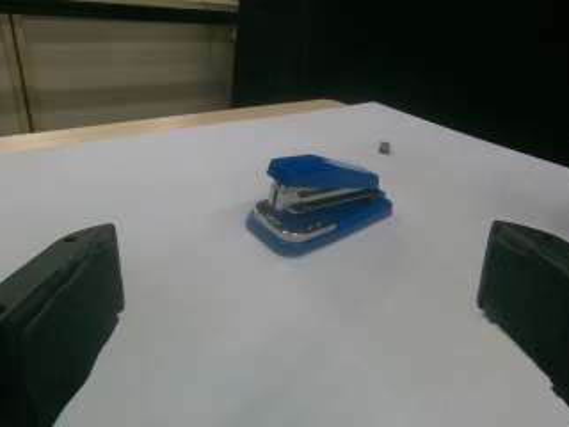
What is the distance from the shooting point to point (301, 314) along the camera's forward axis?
0.760 feet

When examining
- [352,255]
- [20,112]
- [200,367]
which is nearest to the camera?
[200,367]

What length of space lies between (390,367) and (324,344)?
0.036 m

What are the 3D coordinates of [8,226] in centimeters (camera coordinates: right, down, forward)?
(-19.3, 0.9, 25.7)

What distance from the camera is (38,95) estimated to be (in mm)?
1296

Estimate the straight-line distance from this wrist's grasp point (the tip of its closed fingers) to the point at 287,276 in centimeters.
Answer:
15.0

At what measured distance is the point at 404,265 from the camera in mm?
292

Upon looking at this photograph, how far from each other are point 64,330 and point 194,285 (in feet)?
0.576

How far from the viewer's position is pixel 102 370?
0.178 m

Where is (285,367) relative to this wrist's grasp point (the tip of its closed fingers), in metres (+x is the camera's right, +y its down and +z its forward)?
(-0.003, 0.071, 0.084)

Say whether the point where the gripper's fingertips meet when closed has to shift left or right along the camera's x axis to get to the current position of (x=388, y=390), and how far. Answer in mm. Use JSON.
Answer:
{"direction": "right", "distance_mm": 49}

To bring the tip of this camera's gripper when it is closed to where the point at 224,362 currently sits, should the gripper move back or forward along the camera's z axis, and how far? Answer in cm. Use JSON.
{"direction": "forward", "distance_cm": 8.0}

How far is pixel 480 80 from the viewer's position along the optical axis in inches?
33.07

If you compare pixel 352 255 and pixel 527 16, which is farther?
pixel 527 16

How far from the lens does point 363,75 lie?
1092mm

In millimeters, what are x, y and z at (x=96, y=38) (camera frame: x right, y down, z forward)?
(-688, -641, 1367)

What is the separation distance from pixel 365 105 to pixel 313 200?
17.45 inches

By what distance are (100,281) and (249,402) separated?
0.126 meters

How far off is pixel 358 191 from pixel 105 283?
0.276 m

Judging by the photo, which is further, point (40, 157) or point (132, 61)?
point (132, 61)

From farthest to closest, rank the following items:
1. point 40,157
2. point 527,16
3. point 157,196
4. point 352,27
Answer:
point 352,27
point 527,16
point 40,157
point 157,196

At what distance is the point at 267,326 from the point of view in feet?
0.718

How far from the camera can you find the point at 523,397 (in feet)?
0.676

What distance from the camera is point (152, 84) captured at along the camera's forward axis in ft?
5.240

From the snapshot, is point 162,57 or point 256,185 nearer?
point 256,185

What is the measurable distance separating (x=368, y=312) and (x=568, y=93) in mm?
729

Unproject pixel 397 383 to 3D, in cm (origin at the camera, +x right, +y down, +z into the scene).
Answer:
(5.8, 8.7, 20.1)
